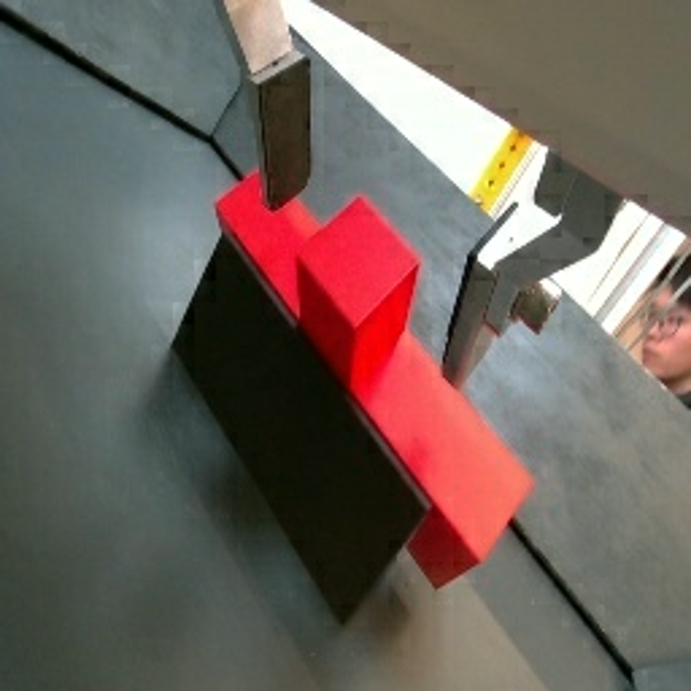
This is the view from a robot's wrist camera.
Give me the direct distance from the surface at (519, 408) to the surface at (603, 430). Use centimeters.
My estimate is 7.6 cm.
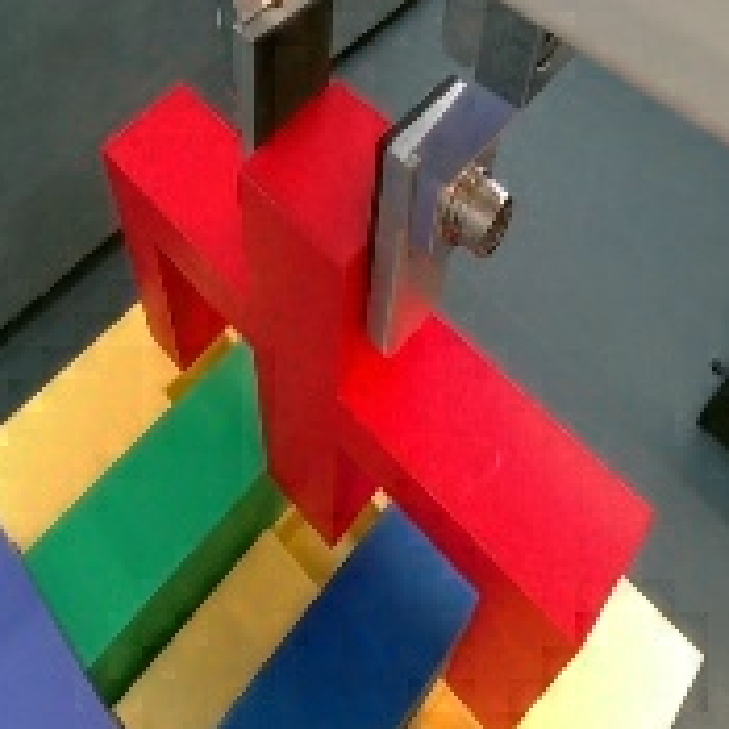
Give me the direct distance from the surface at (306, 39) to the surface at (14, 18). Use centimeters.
My estimate is 26.2 cm.
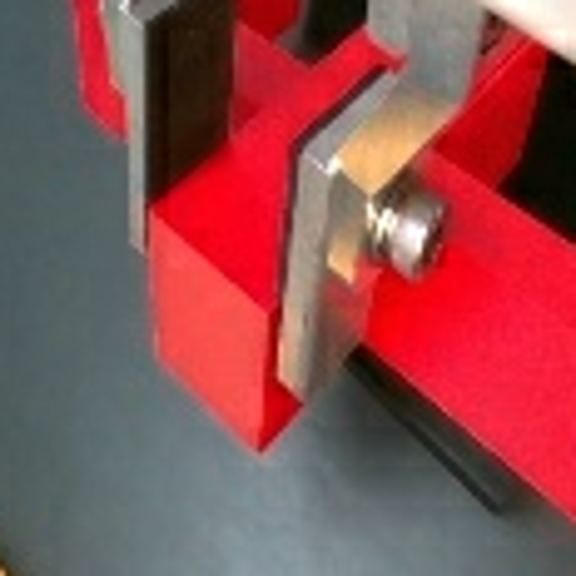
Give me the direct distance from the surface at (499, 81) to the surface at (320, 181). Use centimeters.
My estimate is 9.4 cm.
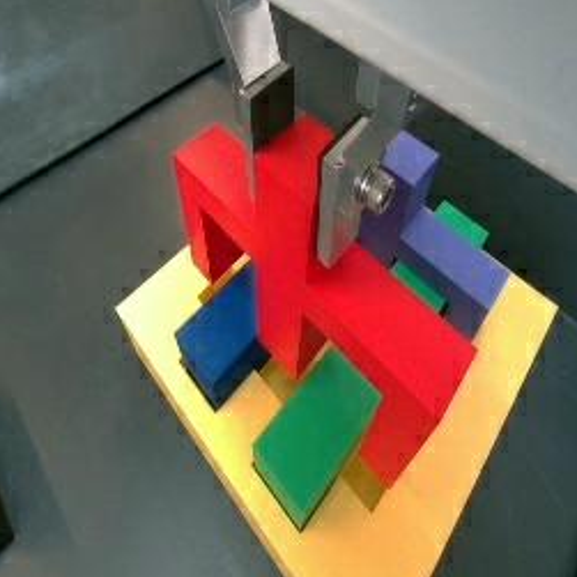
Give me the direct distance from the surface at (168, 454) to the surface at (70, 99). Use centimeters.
My estimate is 33.7 cm.
